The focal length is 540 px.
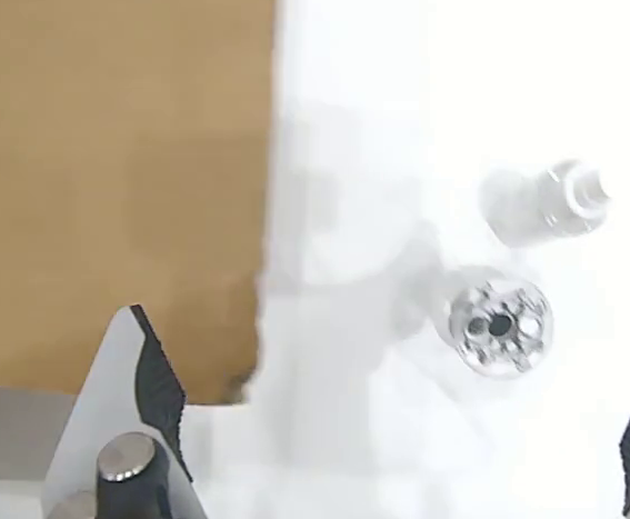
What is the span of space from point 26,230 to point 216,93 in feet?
0.262

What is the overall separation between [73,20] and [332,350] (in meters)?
0.227

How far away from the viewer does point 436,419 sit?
347 millimetres

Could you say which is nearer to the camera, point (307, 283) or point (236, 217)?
point (236, 217)

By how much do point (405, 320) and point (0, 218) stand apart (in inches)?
8.72

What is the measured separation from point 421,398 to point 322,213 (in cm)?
13.5

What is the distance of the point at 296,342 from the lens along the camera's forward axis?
357 millimetres

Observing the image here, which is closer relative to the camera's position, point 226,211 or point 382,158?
point 226,211

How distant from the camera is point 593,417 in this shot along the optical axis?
1.104 feet

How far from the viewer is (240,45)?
0.634ft

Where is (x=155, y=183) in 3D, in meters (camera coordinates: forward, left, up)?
(0.202, 0.054, 0.025)

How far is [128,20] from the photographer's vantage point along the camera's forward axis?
0.200m

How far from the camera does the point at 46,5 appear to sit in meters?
0.204

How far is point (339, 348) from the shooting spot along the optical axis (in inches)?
13.93

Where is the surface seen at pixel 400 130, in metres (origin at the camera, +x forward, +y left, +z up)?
(0.351, -0.054, 0.082)

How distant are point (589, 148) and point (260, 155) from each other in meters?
0.252

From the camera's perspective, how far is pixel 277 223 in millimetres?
359

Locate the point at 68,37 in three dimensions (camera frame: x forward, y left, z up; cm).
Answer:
(20.3, 8.3, 7.5)

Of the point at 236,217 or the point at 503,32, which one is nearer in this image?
the point at 236,217

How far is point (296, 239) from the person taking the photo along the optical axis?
357 millimetres

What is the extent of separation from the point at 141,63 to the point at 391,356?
8.91 inches
